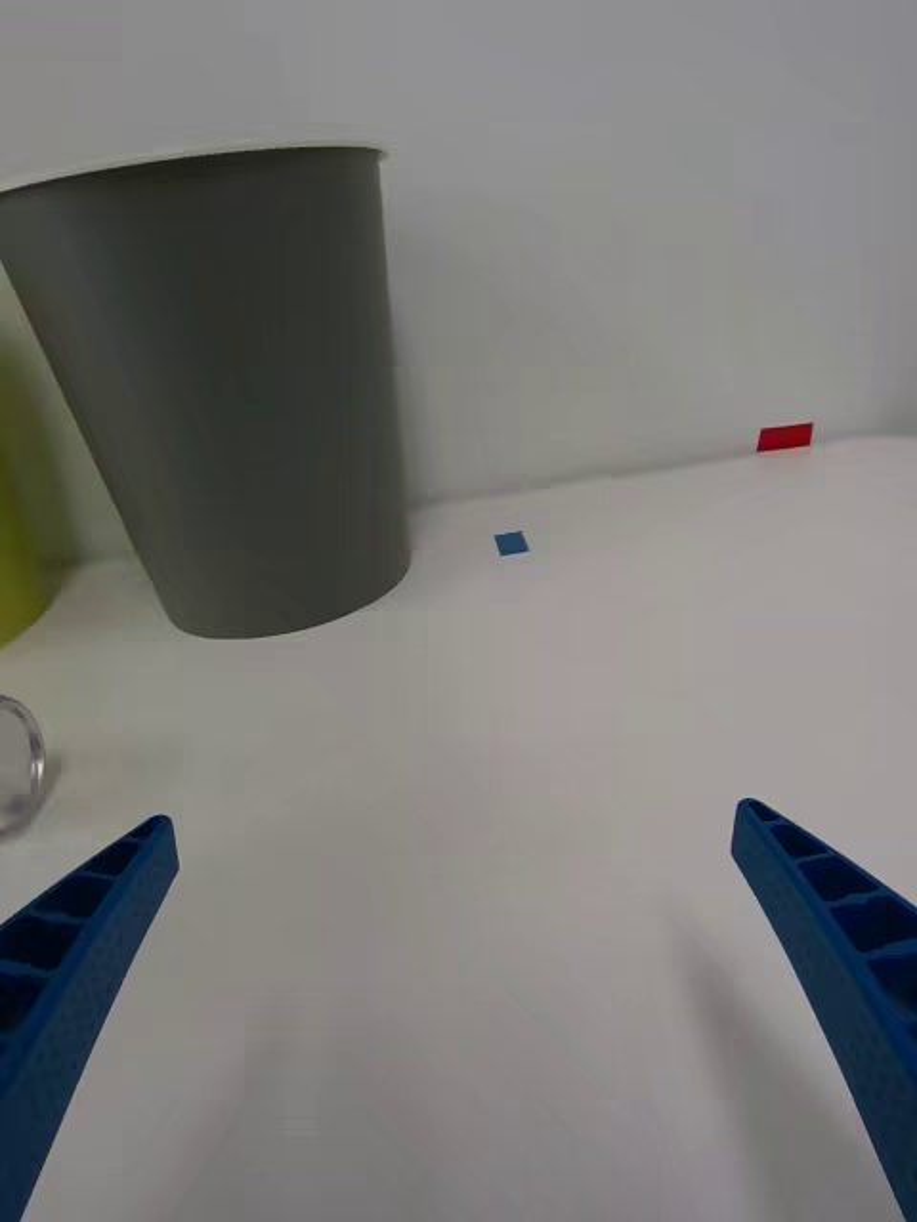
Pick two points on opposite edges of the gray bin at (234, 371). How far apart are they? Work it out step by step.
Actual size ≈ 23.2 cm
Opposite edges: (186, 160), (222, 636)
Size in pixels = sqrt((222 - 186)^2 + (636 - 160)^2) = 477 px
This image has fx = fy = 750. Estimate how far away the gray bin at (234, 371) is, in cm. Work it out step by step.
Depth = focal length * actual size / size in pixels = 750 * 23.2 / 477 = 36.5 cm
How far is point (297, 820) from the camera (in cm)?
27.6
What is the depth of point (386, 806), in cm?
27.7
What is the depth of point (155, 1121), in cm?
18.3
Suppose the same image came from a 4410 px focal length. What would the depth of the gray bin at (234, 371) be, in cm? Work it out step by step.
Depth = focal length * actual size / size in pixels = 4410 * 23.2 / 477 = 214.5 cm
